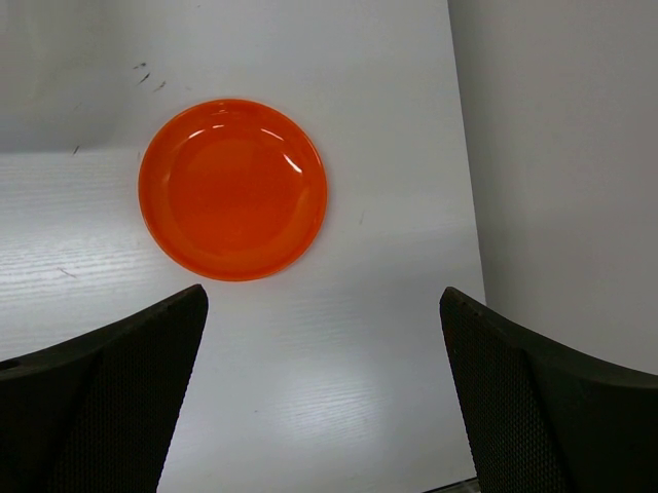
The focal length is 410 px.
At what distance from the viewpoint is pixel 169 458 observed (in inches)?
12.79

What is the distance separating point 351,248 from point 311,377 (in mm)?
121

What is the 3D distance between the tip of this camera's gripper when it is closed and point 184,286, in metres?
0.22

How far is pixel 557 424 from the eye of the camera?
0.07 meters

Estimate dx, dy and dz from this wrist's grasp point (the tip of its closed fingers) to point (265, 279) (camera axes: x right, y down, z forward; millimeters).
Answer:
(-57, 12, 201)

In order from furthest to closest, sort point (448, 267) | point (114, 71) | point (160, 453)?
1. point (448, 267)
2. point (114, 71)
3. point (160, 453)

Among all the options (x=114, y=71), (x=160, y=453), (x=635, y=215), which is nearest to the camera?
(x=160, y=453)

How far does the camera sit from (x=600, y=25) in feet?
0.92

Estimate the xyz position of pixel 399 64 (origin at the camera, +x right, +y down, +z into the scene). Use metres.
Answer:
(0.059, -0.174, 0.390)

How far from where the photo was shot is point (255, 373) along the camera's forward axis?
0.34 m

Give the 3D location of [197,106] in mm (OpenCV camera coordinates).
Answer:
(-115, -112, 328)

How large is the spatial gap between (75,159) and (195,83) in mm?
114

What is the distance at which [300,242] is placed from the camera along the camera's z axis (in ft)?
1.15

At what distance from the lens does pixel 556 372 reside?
0.239 feet

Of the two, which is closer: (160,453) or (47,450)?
(47,450)

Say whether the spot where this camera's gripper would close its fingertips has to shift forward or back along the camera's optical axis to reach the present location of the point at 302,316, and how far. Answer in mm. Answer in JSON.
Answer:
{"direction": "forward", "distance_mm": 208}

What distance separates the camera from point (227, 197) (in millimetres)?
342

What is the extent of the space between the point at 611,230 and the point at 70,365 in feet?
1.09

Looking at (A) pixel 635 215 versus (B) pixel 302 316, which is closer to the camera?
(A) pixel 635 215

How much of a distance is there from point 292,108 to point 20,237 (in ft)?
0.79

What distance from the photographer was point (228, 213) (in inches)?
13.45

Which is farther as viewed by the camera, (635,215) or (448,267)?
(448,267)

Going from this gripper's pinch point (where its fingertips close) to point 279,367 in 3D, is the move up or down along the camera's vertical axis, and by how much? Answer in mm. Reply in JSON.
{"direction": "down", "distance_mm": 88}

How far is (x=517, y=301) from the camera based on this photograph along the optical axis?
402mm

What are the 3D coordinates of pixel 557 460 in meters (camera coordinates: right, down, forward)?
(0.038, 0.038, 0.069)

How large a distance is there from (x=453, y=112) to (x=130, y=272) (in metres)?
0.33

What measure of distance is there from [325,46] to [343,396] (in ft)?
1.05
